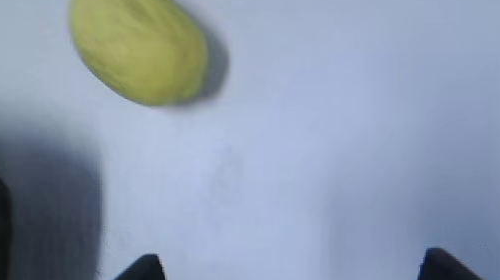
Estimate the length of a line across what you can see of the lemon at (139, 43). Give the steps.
Physical size: about 5.4 cm
Opposite edges: (106, 85), (174, 1)
Size in the image = sqrt((174 - 106)^2 + (85 - 1)^2) = 108 px
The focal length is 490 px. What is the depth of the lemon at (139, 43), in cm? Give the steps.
Distance = focal length * physical size / size in the image = 490 * 5.4 / 108 = 24.5 cm
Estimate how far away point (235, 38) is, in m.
0.29
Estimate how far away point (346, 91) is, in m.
0.29
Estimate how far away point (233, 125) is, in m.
0.30
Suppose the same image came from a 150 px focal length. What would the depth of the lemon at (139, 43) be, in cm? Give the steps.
Distance = focal length * physical size / size in the image = 150 * 5.4 / 108 = 7.5 cm
